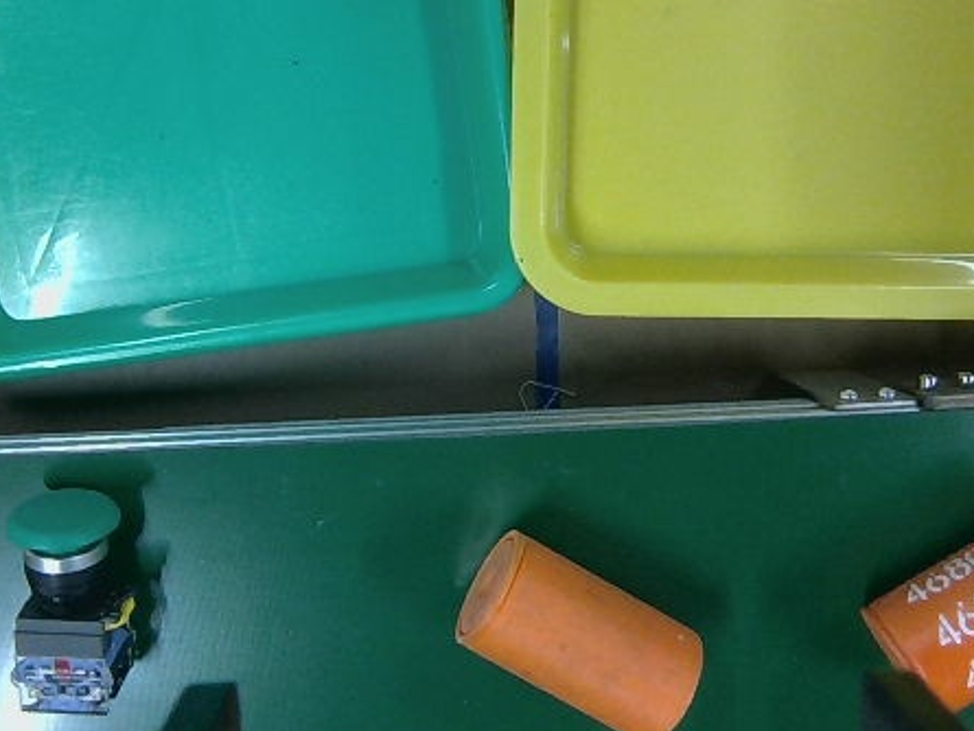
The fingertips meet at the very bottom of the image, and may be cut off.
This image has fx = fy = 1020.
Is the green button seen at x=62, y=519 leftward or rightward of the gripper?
left

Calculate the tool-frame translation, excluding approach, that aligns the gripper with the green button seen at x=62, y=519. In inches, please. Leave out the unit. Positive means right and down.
[-6.4, 1.4]

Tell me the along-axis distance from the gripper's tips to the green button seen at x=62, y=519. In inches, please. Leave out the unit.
8.4

